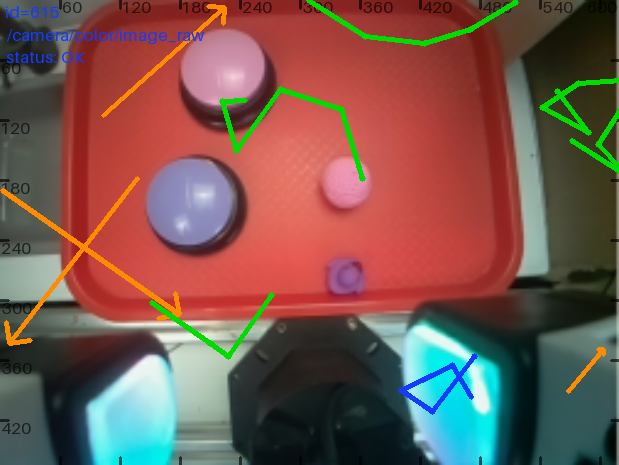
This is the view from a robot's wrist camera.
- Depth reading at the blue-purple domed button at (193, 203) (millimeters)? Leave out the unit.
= 259
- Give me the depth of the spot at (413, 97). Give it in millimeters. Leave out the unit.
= 297
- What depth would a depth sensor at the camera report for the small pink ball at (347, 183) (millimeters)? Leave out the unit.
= 267
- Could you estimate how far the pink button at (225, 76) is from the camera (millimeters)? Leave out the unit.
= 268
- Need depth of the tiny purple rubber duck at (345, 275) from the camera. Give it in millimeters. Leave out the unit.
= 273
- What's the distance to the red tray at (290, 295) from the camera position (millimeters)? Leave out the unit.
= 283
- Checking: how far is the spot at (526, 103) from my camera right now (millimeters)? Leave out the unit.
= 297
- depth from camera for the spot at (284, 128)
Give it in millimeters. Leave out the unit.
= 294
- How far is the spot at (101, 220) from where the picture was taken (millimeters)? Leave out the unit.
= 288
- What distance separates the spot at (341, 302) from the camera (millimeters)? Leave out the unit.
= 269
